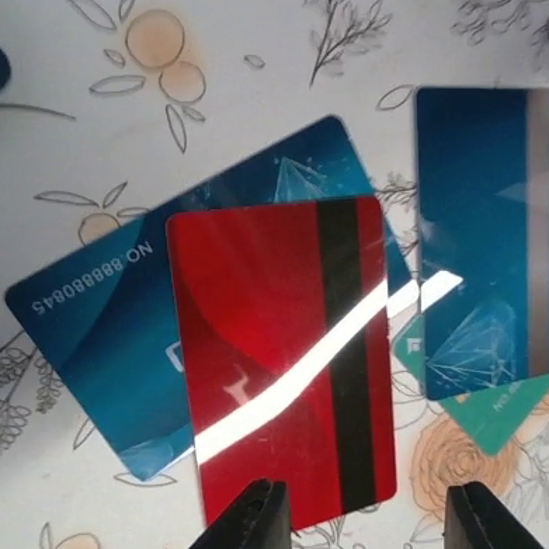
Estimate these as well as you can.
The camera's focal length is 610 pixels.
After img = np.flipud(img), which side of the blue credit card located at column 94, row 303 is the red credit card located at column 275, row 264 on, right or left?
Answer: Right.
Moving the blue credit card located at column 94, row 303 only sideways to close the gap with the red credit card located at column 275, row 264, does it go right or left?
Answer: Right.
